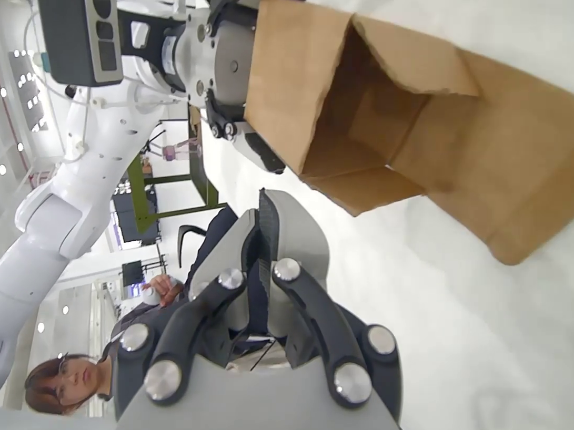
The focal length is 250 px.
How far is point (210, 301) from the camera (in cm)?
7.4
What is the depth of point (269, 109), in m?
0.16
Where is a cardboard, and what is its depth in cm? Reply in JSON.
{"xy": [378, 113], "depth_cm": 17.7}
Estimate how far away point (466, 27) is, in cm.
12.0
